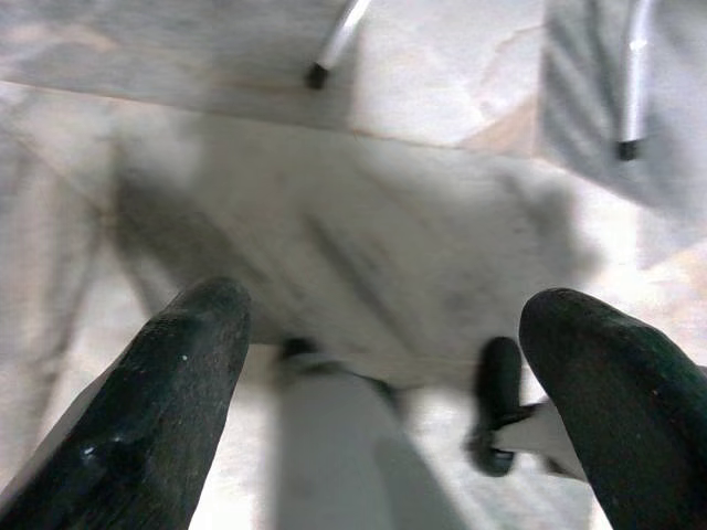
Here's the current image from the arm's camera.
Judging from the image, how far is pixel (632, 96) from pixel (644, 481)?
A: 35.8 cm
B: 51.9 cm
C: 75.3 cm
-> C
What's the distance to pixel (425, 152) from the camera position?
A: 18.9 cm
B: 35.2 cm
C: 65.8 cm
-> C
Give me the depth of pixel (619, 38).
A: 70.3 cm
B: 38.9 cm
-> A
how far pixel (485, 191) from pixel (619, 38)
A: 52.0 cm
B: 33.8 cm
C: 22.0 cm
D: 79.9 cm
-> B
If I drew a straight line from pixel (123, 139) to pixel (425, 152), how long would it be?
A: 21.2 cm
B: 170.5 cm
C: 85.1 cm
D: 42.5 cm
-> D
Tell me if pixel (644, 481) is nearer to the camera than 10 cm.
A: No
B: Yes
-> B
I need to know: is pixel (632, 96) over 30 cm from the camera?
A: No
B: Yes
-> B
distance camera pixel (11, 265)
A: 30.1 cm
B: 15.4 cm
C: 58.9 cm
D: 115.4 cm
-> C
